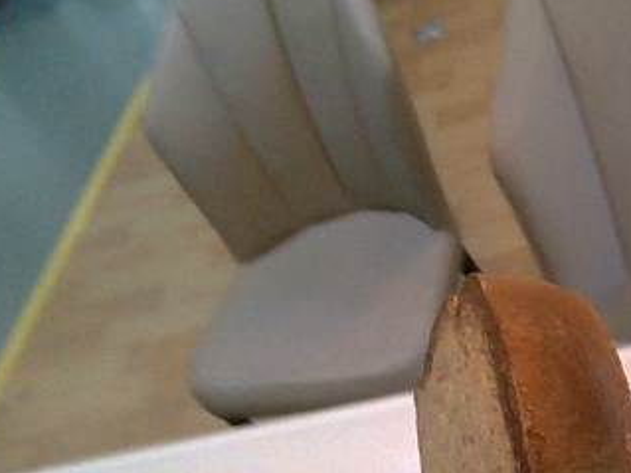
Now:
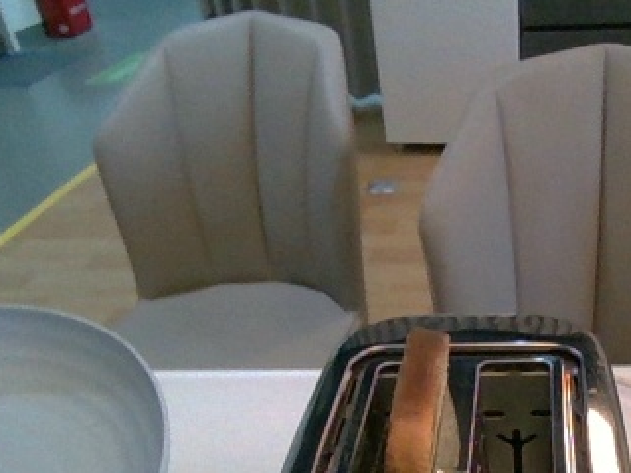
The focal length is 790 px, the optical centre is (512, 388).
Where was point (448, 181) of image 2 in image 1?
[511, 107]
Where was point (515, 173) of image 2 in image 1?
[577, 74]
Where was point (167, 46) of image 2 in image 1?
[178, 3]
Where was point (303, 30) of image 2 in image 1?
out of view
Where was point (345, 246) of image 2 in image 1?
[415, 166]
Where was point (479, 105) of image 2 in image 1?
[522, 9]
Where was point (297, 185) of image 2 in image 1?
[351, 114]
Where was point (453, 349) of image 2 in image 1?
out of view
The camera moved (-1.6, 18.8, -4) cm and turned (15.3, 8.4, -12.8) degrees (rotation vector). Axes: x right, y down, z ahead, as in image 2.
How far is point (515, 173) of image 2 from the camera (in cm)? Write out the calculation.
Match in image 1: (577, 74)
Lens distortion: small
Corrected for the turn = (577, 74) rotated by (-15.3, -8.4, 12.8) degrees = (502, 307)
Shift in y = 307 - 173 = 134 px
Pixels from centre = 307 - 388 = -81 px
Depth = (focal length × move down - pixels from centre × move ahead) / shift = (790 × 18.8 - (-81) × (-4)) / 134 = (14852 - 324) / 134 = 14528 / 134 = 108.4 cm
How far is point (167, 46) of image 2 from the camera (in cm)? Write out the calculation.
Match in image 1: (178, 3)
Lens distortion: small
Corrected for the turn = (178, 3) rotated by (-15.3, -8.4, 12.8) degrees = (145, 150)
Shift in y = 150 - 46 = 104 px
Pixels from centre = 150 - 388 = -238 px
Depth = (focal length × move down - pixels from centre × move ahead) / shift = (790 × 18.8 - (-238) × (-4)) / 104 = (14852 - 952) / 104 = 13900 / 104 = 133.7 cm
